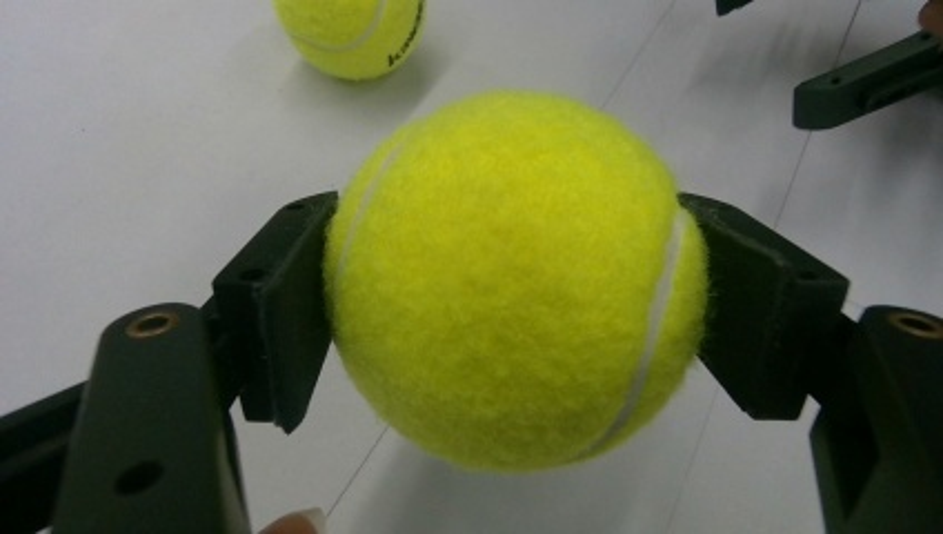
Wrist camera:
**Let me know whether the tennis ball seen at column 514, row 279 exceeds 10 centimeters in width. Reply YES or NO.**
NO

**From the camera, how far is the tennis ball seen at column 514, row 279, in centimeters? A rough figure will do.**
approximately 7 centimeters

